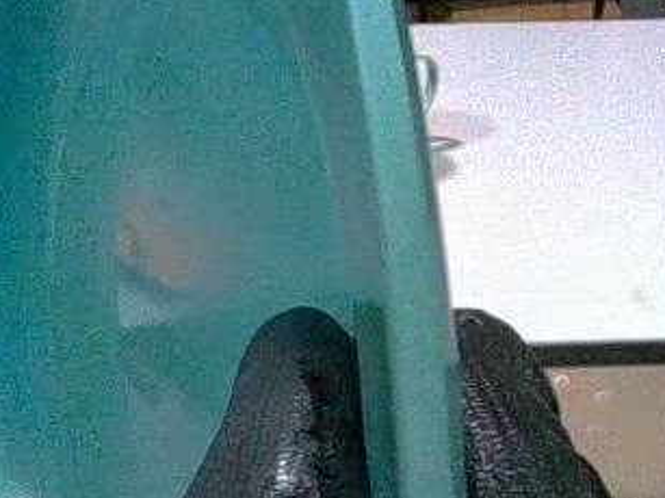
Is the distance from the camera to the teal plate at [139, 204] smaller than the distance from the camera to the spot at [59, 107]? yes
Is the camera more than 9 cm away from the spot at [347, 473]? no
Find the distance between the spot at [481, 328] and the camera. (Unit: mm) Estimated at 83 mm.
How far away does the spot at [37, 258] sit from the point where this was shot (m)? Approximately 0.187 m.
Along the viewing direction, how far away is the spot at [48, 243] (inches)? 7.3 in or so.
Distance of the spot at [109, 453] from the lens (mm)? 172 mm from the camera.
